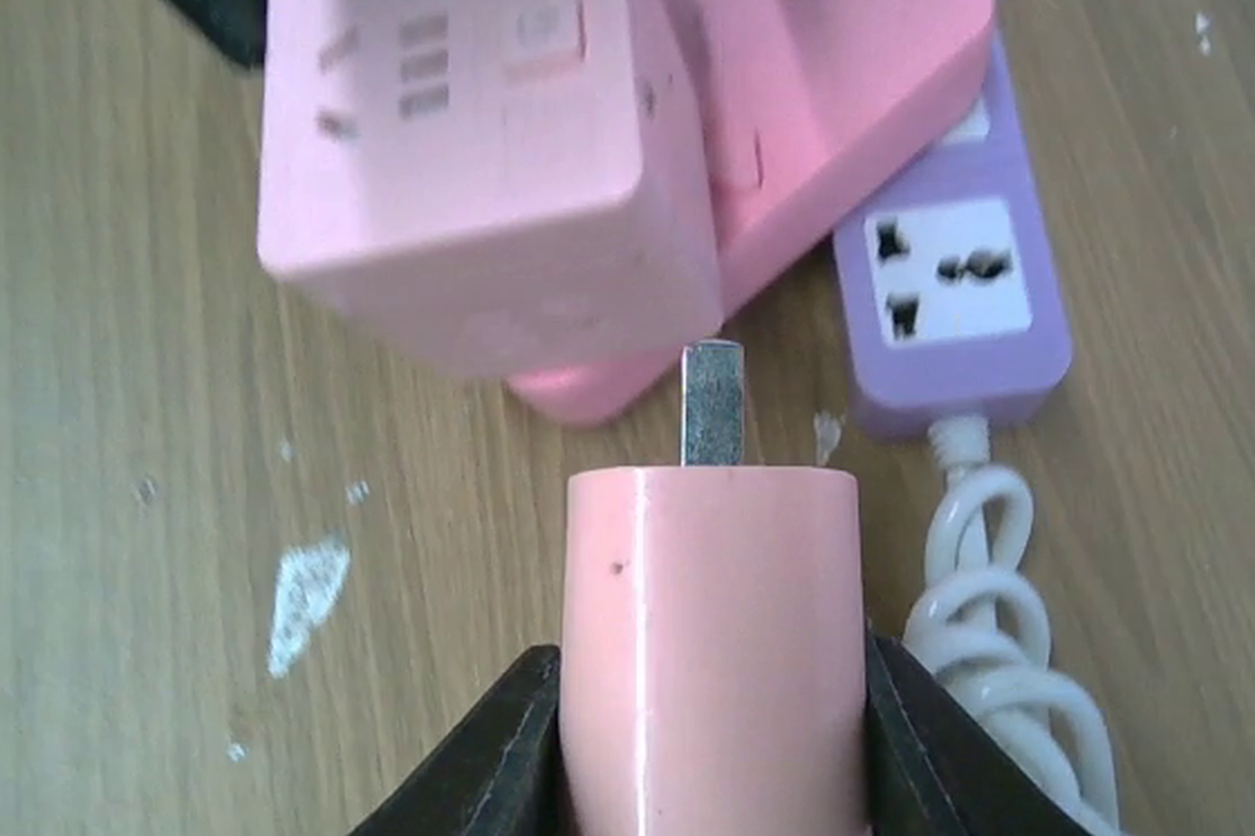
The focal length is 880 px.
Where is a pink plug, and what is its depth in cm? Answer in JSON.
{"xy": [711, 689], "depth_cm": 6.8}
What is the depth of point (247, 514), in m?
0.19
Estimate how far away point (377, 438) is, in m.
0.20
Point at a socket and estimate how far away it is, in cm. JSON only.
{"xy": [487, 173], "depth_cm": 12.1}
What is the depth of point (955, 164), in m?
0.21
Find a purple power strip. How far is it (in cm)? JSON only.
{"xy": [955, 312], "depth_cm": 19.9}
